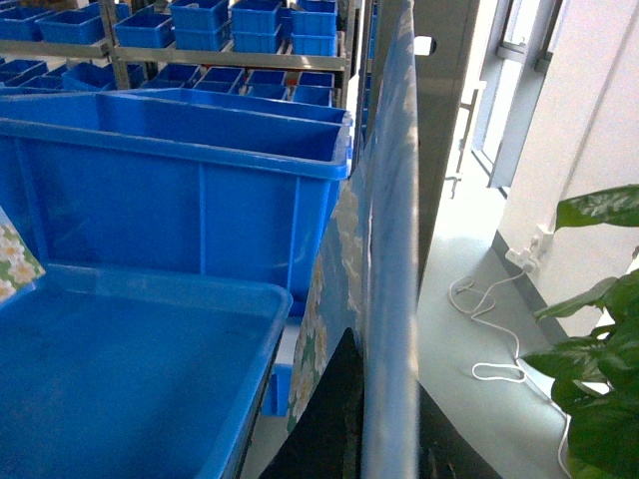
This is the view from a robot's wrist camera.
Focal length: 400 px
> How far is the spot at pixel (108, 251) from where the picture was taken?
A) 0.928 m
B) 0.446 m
B)
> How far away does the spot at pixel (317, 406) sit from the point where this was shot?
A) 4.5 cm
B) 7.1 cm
B)
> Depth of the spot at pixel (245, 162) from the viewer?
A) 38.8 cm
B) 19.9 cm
A)
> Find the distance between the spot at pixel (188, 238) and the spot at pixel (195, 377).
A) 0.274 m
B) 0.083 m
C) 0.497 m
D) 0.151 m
D)
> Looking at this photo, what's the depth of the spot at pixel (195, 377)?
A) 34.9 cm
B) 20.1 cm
A)
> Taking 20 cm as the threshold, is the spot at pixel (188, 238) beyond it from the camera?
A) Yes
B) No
A)
